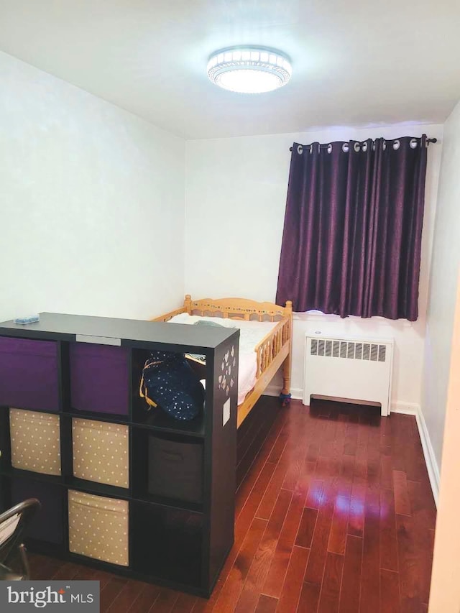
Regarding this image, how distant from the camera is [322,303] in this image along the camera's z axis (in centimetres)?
405

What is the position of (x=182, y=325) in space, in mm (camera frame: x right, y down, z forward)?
(-234, 91, 2117)

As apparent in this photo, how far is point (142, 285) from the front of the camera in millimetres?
3619

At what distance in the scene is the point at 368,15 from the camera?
174cm

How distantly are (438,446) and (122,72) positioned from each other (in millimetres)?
2966

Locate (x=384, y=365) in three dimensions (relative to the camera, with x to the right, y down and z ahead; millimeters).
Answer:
(1385, 529, 3893)

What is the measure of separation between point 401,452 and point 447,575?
2.80 metres

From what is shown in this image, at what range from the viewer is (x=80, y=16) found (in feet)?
5.86

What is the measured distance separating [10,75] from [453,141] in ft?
9.30

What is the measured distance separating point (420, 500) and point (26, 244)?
9.00 feet

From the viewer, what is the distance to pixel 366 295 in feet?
12.6

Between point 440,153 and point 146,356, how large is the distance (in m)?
3.09

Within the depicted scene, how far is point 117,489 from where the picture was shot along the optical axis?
1972mm

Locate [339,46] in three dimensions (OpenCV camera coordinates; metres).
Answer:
(0.51, -1.22, 2.03)

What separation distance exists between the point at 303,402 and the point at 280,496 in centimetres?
157

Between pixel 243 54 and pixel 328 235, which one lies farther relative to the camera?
pixel 328 235

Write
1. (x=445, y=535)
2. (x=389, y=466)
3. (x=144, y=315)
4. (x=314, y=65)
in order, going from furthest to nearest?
1. (x=144, y=315)
2. (x=389, y=466)
3. (x=314, y=65)
4. (x=445, y=535)

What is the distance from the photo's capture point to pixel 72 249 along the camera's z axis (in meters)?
2.73

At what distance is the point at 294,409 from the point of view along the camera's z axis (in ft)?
13.4

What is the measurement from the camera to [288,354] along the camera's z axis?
13.9 feet

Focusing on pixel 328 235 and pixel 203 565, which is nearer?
pixel 203 565

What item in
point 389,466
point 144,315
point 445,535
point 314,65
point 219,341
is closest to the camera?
point 445,535

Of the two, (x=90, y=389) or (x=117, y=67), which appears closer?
(x=90, y=389)
